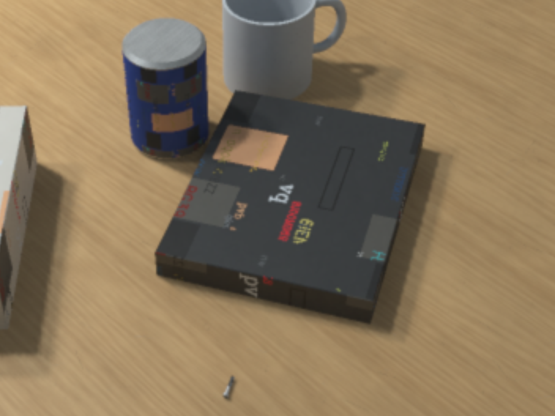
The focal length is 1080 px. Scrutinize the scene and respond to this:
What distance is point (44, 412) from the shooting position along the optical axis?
79.0cm

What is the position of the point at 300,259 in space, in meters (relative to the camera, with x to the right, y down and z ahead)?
(0.018, 0.041, 0.870)

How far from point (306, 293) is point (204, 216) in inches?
4.49

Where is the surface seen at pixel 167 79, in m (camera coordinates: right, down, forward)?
(-0.094, -0.111, 0.928)

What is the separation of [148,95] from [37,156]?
13.4cm

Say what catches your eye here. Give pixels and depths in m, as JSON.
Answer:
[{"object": "mug", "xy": [273, 46], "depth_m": 1.011}, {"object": "can", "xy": [166, 87], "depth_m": 0.934}]

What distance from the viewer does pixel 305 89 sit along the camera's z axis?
107.1cm

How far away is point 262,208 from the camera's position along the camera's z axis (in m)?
0.911

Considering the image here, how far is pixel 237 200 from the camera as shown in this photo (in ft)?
3.009

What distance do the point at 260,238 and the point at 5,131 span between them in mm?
241

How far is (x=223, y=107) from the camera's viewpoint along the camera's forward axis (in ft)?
3.450

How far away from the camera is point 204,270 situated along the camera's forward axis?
2.855 ft

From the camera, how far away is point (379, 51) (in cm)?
112.1

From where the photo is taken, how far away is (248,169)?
946mm
